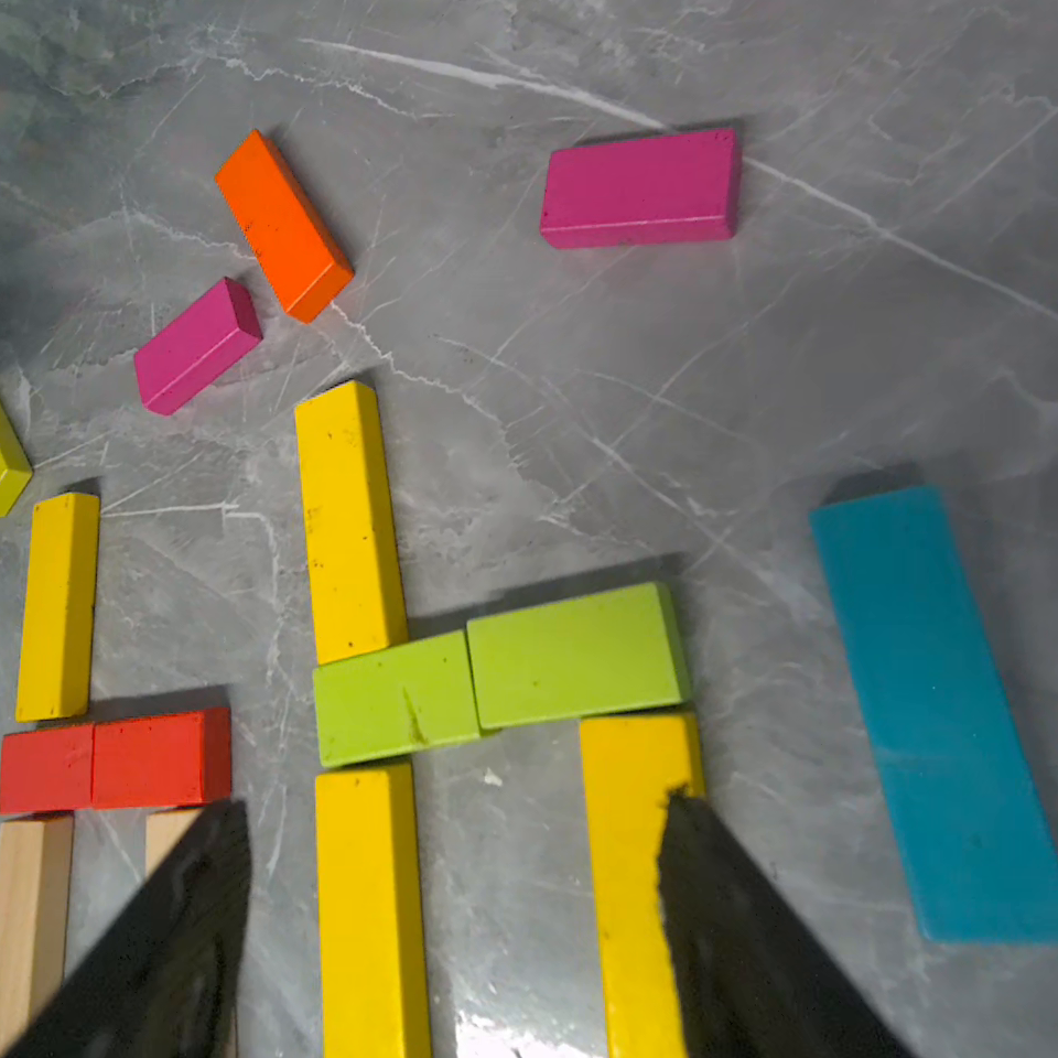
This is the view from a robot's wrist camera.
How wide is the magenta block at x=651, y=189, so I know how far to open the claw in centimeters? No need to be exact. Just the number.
3
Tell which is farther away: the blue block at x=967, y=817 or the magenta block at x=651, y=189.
magenta block
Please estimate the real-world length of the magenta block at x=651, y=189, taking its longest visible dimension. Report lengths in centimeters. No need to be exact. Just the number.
6
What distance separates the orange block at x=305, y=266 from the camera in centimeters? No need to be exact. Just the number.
30
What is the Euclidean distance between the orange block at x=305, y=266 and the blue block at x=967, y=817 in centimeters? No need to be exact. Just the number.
26
